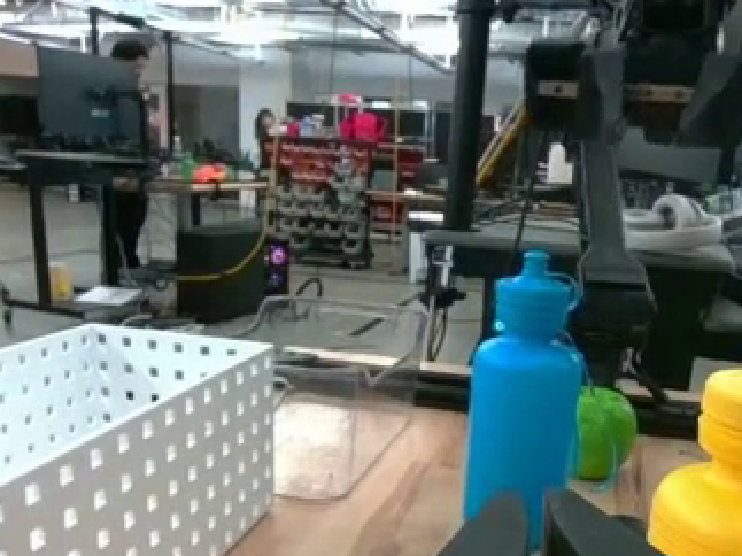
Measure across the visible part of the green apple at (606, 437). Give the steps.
True size ≈ 7.5 cm
Edge pixels: (606, 389), (606, 479)
Apparent size = 479 − 389 = 90 px
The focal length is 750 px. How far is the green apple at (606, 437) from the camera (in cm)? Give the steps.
Depth = focal length × true size ÷ apparent size = 750 × 7.5 ÷ 90 = 62.5 cm
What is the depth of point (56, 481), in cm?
30.6
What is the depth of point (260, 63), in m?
4.933
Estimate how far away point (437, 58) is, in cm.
488.3
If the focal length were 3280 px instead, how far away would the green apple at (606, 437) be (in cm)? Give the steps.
Depth = focal length × true size ÷ apparent size = 3280 × 7.5 ÷ 90 = 273.3 cm
